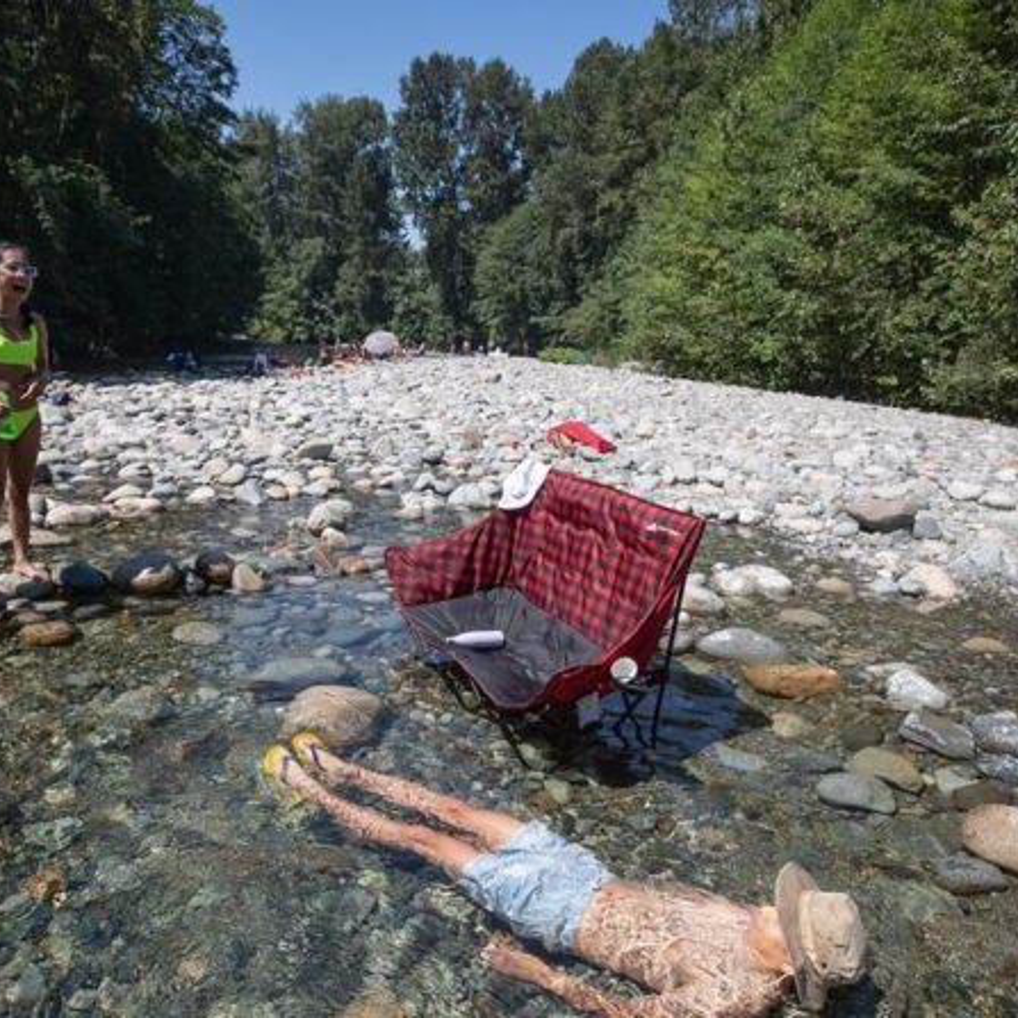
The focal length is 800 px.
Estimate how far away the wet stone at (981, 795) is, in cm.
396.1
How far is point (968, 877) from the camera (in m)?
3.365
